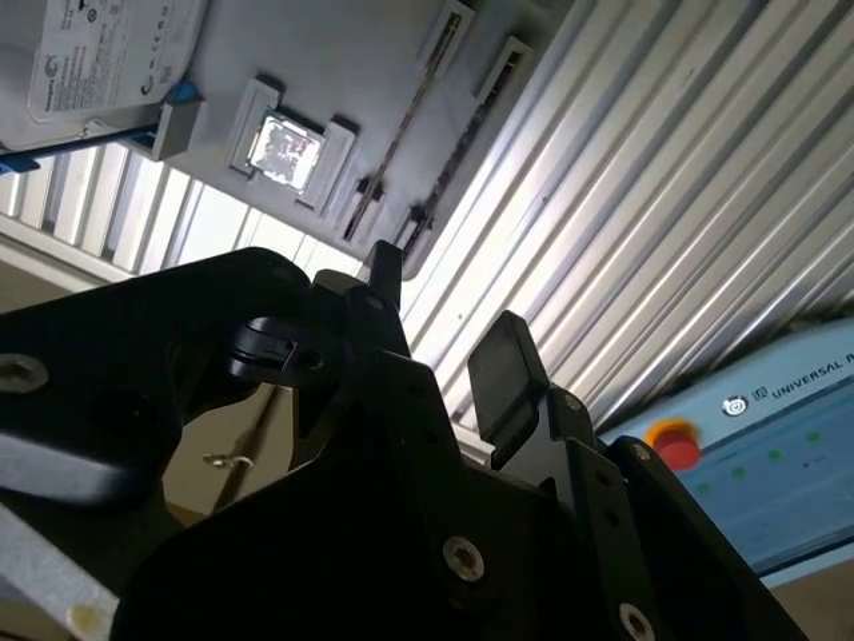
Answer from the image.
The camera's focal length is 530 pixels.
Would the robot find the square silver processor chip too wide for its fingers, which open to 2.6 in? -> No.
Direction check: does moving the red button to the square silver processor chip mean going left or right in the image? -> left
Is the square silver processor chip down or up from the red button as it appears in the image? -> up
